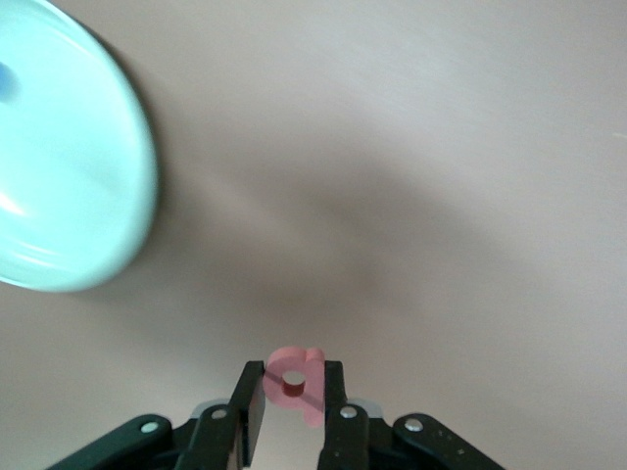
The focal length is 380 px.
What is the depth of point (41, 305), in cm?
31.6
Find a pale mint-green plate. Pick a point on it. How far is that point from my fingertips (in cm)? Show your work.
Where the fingertips would meet: at (292, 382), depth ≈ 16.4 cm
Pale mint-green plate: at (79, 162), depth ≈ 26.5 cm
Forward = object depth - fingertip depth = 26.5 - 16.4 = 10.1 cm
Right of the fingertips ≈ -15.6 cm
Down from the fingertips ≈ -11.7 cm
Total distance = sqrt(forward^2 + right^2 + down^2) = sqrt(10.1^2 + (-15.6)^2 + (-11.7)^2) = 22.0 cm
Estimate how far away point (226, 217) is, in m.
0.267
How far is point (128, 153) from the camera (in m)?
0.252
